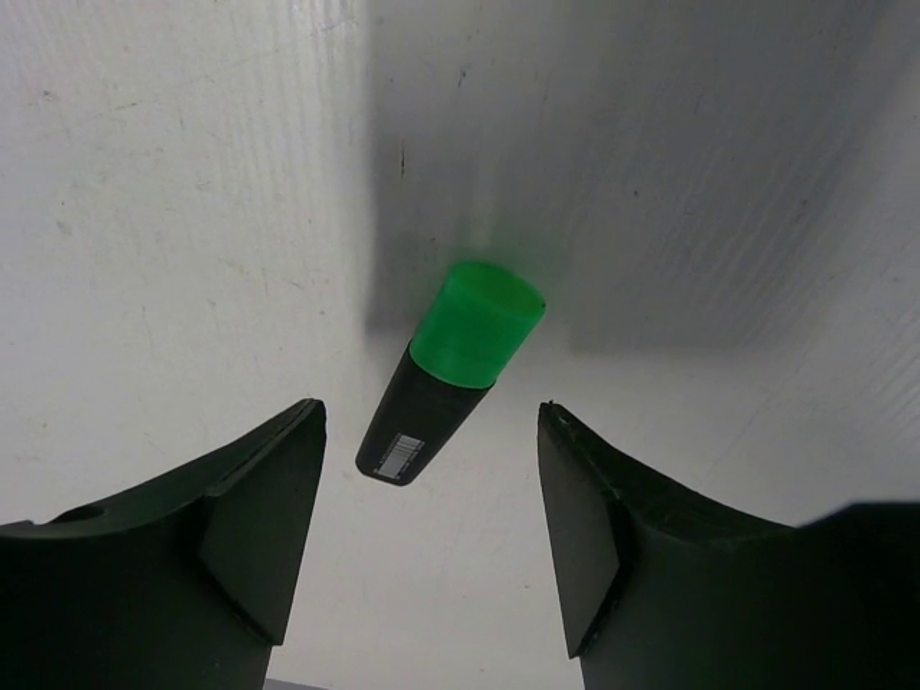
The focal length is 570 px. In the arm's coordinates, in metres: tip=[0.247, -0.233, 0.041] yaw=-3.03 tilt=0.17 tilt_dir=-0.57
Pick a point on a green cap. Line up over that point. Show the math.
Green cap: pixel (452, 368)
Where the gripper would land: (436, 378)
Error right in the image ≈ 0.005 m
Error up in the image ≈ 0.006 m
Image right, in the arm's axes = (cos(yaw), sin(yaw)) = (cos(-3.03), sin(-3.03)) = (-0.994, -0.111)
Image up, in the arm's axes = (-sin(yaw), cos(yaw)) = (0.111, -0.994)
Move = error right × image right + error up × image up = 0.005 × (-0.994, -0.111) + 0.006 × (0.111, -0.994) = (-0.004, -0.007) m
New position = tip + move = (0.247, -0.233) + (-0.004, -0.007) = (0.243, -0.240) m
Distance to move = √((-0.004)² + (-0.007)²) = 0.008 m
Lined up before moving (within 0.02 m)? 0.008 < 0.02, so yes
